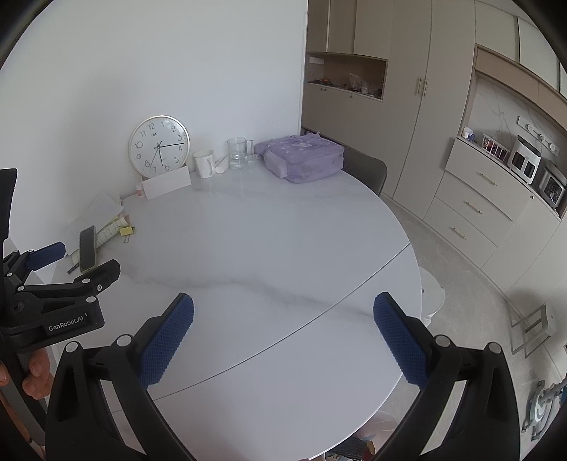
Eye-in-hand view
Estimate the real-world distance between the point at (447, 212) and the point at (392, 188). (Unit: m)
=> The distance is about 0.61 metres.
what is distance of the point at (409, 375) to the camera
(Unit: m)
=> Roughly 0.07 metres.
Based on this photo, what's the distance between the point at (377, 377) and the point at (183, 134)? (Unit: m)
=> Looks like 0.92 metres.
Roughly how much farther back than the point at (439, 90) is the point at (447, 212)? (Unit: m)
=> By about 0.42 metres.
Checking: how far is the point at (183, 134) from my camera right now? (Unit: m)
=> 0.70 metres.
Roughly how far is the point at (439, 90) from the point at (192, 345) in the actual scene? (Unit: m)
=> Just about 2.07 metres.
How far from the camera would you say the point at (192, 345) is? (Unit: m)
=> It's 0.37 metres away.
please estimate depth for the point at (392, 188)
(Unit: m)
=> 1.94 metres from the camera.
